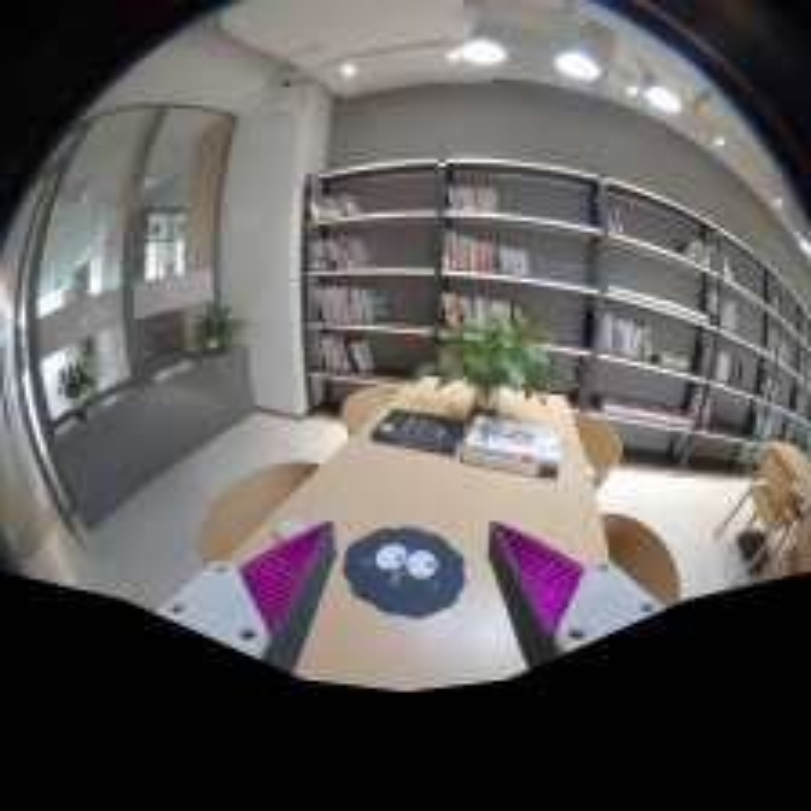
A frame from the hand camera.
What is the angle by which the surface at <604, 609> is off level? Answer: Approx. 26°
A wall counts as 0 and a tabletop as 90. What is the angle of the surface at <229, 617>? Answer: Approx. 67°
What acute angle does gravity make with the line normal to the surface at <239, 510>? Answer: Approx. 66°
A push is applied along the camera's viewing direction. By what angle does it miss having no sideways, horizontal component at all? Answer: Approx. 66°
